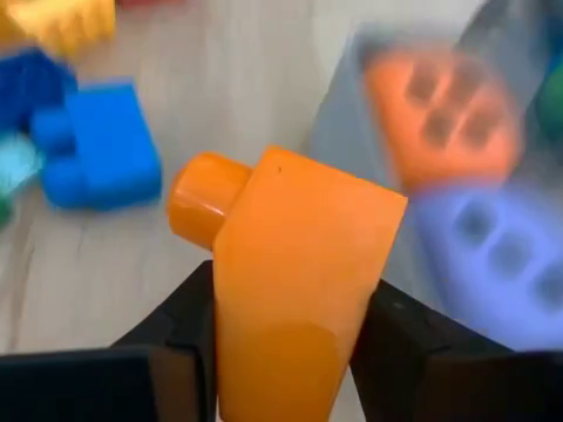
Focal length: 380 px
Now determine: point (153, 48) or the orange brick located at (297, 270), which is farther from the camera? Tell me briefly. Point (153, 48), it's more distant.
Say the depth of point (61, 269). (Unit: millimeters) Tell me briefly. Around 187mm.
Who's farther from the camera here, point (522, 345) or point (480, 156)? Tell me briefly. Point (480, 156) is farther.
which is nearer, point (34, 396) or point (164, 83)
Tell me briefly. Point (34, 396) sits closer.
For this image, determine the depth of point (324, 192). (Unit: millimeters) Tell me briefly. Its depth is about 88mm.
